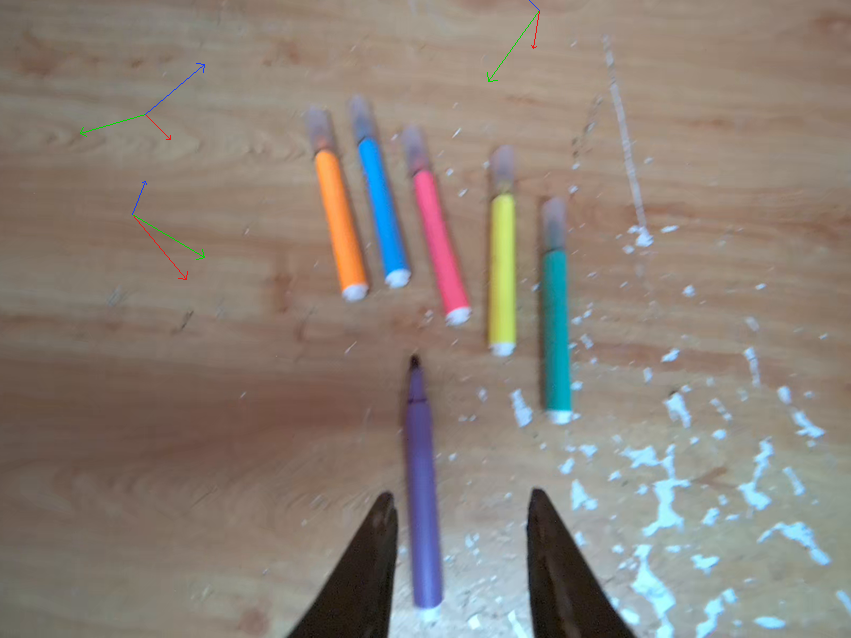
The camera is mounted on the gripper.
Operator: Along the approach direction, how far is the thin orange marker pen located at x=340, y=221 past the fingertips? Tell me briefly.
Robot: 16.8 cm ahead.
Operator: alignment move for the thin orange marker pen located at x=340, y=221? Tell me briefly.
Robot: 7.0 cm left and 3.1 cm up should do it.
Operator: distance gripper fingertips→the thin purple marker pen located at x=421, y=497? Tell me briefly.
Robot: Roughly 10.9 cm.
